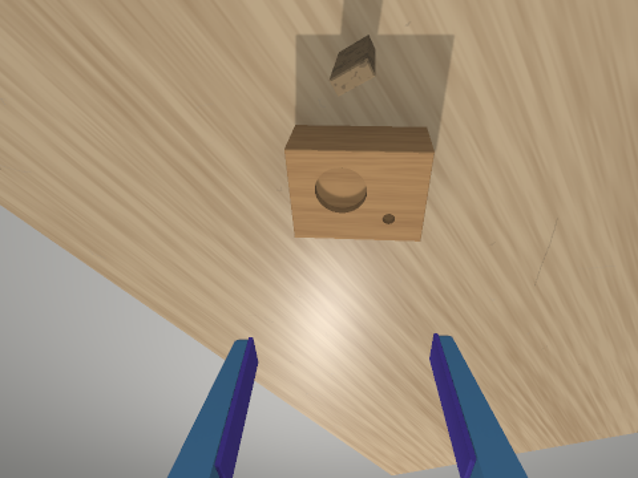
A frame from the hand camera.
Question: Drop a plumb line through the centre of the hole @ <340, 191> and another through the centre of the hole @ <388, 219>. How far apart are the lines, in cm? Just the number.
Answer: 3.6

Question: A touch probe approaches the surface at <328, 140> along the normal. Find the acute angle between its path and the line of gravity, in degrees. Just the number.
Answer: 90

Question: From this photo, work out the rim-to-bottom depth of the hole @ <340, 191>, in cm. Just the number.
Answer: 0.6

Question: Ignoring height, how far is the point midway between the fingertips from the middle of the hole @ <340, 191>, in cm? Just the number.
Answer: 0.9

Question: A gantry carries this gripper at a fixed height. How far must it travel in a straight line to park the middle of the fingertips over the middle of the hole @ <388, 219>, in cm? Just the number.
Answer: 2.9

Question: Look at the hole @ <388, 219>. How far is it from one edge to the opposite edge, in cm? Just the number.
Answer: 0.8

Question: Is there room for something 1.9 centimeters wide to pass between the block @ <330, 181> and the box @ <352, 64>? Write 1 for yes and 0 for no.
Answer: 1

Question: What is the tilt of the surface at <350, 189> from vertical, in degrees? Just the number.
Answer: 90

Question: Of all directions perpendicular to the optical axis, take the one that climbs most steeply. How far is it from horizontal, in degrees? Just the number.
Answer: 39

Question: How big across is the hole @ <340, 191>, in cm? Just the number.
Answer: 3.2

